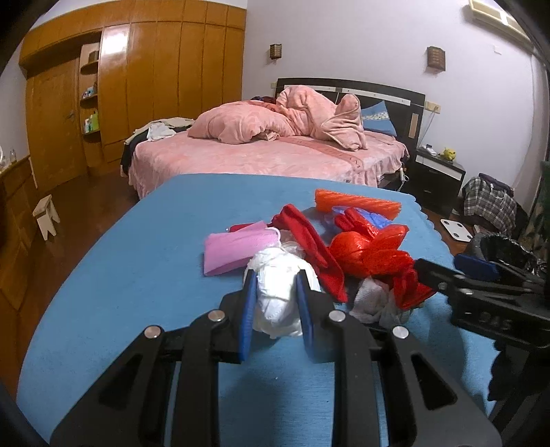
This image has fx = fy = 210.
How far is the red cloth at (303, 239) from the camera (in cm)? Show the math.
Real span ≈ 9.7 cm
Opposite edges: (280, 212), (344, 286)
Span in the image = √((344 − 280)² + (286 − 212)²) = 98 px
Distance from the camera = focal length × real span / span in the image = 210 × 9.7 / 98 = 20.8 cm
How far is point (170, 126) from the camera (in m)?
1.361
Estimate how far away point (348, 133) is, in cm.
100.1
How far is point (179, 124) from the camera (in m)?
1.414
